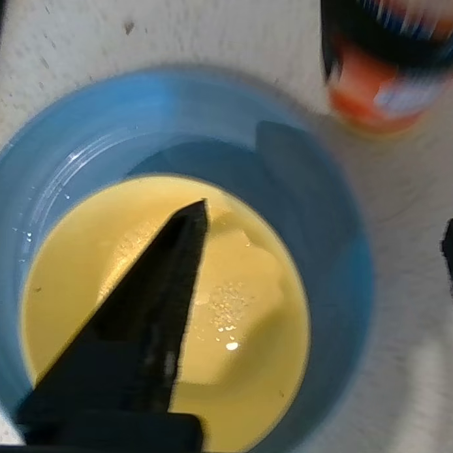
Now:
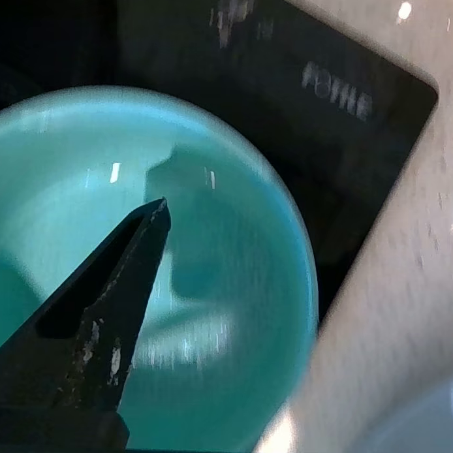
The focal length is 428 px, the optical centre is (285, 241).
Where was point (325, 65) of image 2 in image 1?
out of view
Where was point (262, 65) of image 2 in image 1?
out of view
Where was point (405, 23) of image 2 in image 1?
out of view
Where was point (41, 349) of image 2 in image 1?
on the gripper
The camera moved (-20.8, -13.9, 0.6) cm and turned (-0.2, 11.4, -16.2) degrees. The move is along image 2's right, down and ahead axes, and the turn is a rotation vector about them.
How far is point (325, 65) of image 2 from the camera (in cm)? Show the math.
In image 1: out of view, so can't triangulate
Estimated depth ≈ 17.1 cm
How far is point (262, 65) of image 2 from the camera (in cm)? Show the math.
In image 1: out of view, so can't triangulate
Estimated depth ≈ 16.8 cm
